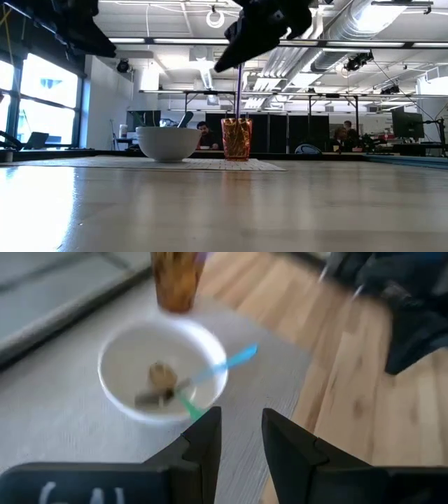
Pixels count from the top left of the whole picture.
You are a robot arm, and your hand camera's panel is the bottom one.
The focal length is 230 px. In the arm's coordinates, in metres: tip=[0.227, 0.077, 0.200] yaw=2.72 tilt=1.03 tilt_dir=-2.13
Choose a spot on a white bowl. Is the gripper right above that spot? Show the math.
White bowl: pixel (129, 360)
Spot straight below the gripper: (196, 500)
Gap right in the image: about -0.108 m
Gap up in the image: about 0.156 m
Image right, in the arm's axes = (cos(yaw), sin(yaw)) = (cos(2.72), sin(2.72)) = (-0.912, 0.409)
Image up, in the arm's axes = (-sin(yaw), cos(yaw)) = (-0.409, -0.912)
Move = gap right * image right + gap up * image up = -0.108 * (-0.912, 0.409) + 0.156 * (-0.409, -0.912) = (0.035, -0.186) m
New position = tip + move = (0.227, 0.077) + (0.035, -0.186) = (0.262, -0.109) m
Distance to move = sqrt(0.035^2 + (-0.186)^2) = 0.189 m
Lined up (within 0.02 m)? 0.189 >= 0.02, so no
